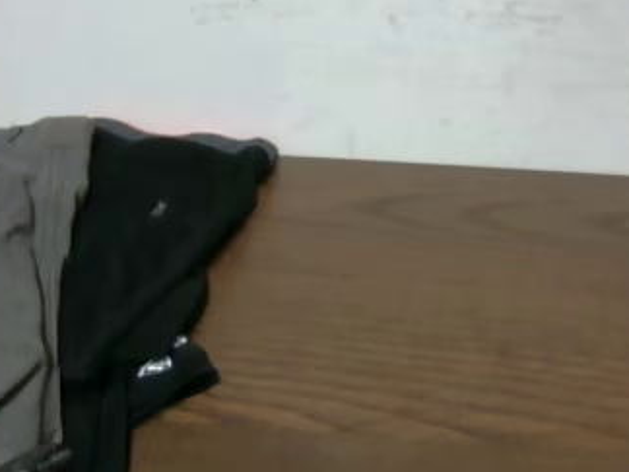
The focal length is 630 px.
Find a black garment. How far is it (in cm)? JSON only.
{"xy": [171, 185], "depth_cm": 49.0}
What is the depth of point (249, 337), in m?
0.380
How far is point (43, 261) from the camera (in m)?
0.371
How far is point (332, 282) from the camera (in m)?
0.435
